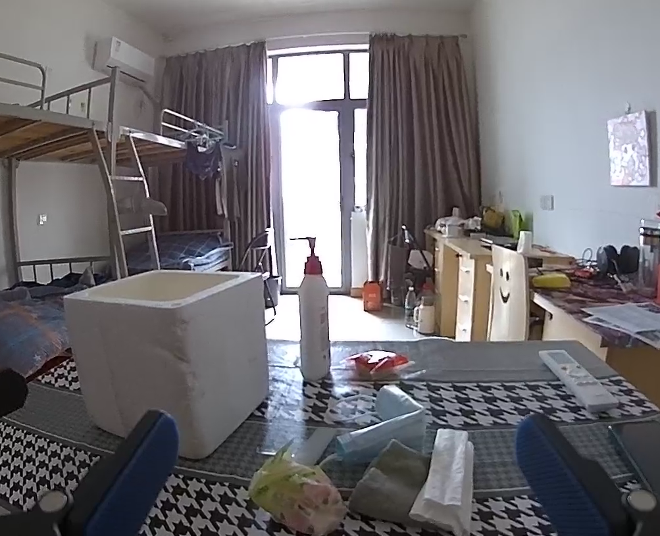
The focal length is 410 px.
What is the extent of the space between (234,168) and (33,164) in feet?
6.778

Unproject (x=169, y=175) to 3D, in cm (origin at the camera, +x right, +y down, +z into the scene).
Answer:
(-177.9, -104.8, 416.1)

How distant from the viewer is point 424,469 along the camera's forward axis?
1.013 ft

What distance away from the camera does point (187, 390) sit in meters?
0.342

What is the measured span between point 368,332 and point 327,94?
8.473 ft

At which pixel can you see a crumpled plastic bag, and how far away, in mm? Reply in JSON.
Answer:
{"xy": [297, 492], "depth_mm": 279}

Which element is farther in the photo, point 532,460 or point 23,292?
point 23,292

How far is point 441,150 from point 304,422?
3.790 m

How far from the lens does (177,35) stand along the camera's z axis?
3.932 meters

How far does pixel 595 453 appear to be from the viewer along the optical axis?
1.054 feet

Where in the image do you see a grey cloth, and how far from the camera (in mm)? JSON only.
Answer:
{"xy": [389, 483], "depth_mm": 291}

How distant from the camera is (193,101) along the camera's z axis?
13.124ft

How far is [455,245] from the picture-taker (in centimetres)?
230.3

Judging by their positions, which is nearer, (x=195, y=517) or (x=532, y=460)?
(x=532, y=460)

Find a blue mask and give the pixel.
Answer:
(386, 420)

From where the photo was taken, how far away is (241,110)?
155.61 inches

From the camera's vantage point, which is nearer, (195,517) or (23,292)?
(195,517)

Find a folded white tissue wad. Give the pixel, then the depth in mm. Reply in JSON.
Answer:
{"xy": [445, 476], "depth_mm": 288}

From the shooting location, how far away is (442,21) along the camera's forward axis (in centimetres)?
360.6

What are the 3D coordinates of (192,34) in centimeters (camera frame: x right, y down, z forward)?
(-159.7, -271.7, 390.8)

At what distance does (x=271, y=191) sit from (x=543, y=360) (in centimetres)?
377.5
